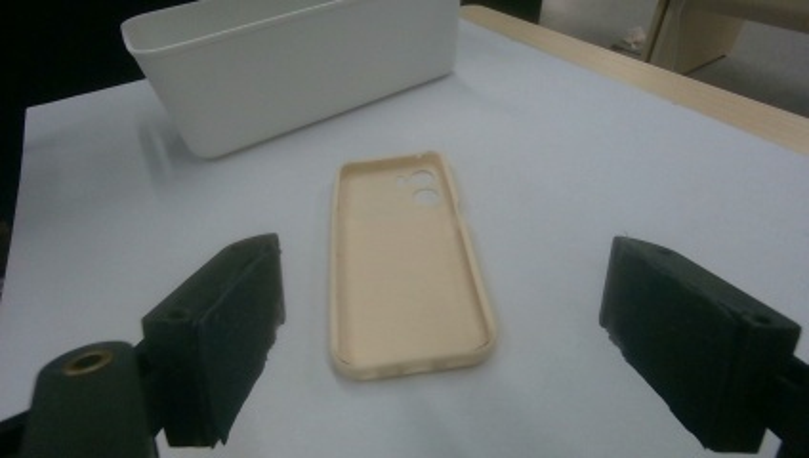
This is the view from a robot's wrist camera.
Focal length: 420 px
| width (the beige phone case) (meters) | 0.083 |
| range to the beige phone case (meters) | 0.222 |
